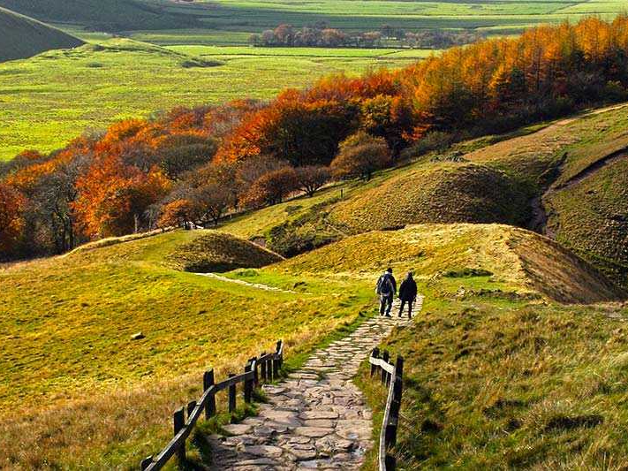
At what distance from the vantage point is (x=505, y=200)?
78171 millimetres

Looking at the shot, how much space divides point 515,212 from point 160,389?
61623 millimetres

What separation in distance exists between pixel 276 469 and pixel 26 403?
63.1ft

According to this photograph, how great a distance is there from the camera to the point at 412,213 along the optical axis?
7528 cm

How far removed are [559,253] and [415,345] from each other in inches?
1361

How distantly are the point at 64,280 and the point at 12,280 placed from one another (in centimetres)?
527

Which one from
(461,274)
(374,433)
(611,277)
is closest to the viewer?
(374,433)

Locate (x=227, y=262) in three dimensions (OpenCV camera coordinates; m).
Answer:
(-7.60, 2.33, 57.90)

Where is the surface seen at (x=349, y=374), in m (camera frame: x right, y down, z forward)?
(1.11, 4.35, 20.76)

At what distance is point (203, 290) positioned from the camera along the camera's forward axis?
144 feet

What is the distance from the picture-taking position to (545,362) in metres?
16.8

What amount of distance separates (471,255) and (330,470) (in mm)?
35310

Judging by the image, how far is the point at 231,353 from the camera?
98.7ft

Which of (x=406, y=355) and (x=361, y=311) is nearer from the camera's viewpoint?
(x=406, y=355)

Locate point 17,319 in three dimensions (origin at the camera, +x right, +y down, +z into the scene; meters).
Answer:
(-19.39, 5.48, 42.84)

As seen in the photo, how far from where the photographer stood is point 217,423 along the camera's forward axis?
48.1ft

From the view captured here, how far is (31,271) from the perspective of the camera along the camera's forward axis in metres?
55.9

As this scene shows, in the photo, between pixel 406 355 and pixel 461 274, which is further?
pixel 461 274

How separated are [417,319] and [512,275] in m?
14.3

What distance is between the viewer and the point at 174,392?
21.2 m

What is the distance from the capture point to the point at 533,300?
105ft

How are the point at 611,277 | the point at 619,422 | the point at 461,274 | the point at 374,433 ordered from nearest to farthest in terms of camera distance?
the point at 619,422
the point at 374,433
the point at 461,274
the point at 611,277

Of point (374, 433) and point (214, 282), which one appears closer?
point (374, 433)
